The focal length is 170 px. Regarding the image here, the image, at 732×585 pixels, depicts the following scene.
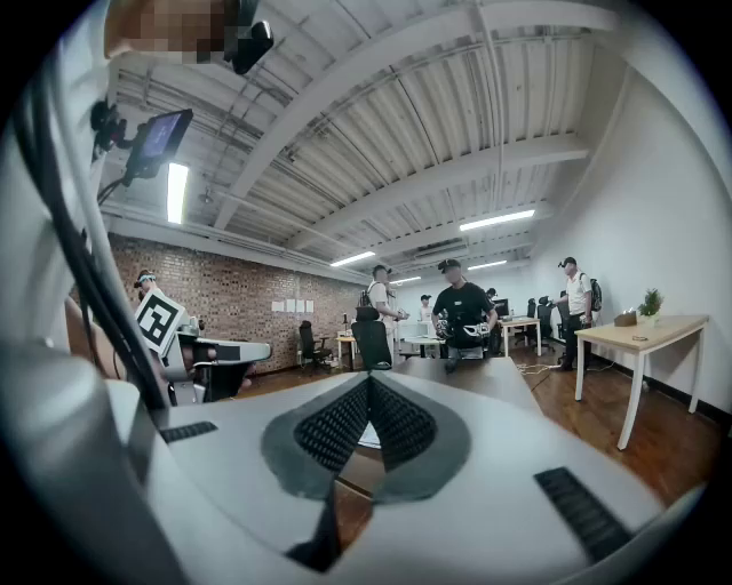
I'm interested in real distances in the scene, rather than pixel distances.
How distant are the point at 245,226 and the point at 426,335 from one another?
3953mm

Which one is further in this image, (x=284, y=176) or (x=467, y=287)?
(x=284, y=176)

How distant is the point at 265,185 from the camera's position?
207.1cm

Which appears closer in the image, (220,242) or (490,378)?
(490,378)

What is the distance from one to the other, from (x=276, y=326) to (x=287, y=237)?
6.595ft

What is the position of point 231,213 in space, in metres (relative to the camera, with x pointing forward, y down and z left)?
(2.021, -1.097, 1.970)

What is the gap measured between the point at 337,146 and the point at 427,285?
502.5cm

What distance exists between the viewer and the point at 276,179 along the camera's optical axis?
200.7 centimetres

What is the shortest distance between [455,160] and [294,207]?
2.540 m

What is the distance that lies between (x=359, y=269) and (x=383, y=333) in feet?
12.893

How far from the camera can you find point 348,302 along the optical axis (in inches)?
221.20

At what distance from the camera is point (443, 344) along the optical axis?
7.421 feet

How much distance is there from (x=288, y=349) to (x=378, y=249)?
127.07 inches

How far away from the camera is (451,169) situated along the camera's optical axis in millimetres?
1768

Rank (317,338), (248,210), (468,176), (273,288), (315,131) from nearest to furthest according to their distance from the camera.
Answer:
(315,131) < (468,176) < (248,210) < (273,288) < (317,338)

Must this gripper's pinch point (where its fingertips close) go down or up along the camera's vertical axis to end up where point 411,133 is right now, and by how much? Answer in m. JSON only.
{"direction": "up", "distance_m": 1.749}

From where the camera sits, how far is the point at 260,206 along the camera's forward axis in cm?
248.2

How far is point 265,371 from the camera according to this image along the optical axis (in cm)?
309.5

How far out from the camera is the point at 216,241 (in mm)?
2625

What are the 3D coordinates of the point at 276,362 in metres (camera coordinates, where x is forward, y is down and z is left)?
(3.335, 1.616, 1.973)

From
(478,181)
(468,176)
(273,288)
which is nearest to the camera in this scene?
(468,176)

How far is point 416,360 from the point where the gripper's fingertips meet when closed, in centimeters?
137.3

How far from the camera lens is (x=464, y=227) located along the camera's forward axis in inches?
93.60

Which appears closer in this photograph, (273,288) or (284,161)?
(284,161)

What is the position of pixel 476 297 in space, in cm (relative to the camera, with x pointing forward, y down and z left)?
(139.5, 8.2, -97.3)

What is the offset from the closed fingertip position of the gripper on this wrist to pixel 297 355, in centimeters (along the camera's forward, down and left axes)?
(368.8, 155.2, 163.6)

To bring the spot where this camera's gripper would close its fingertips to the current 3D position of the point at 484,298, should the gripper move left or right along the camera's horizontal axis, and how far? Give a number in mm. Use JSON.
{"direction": "right", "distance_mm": 1043}
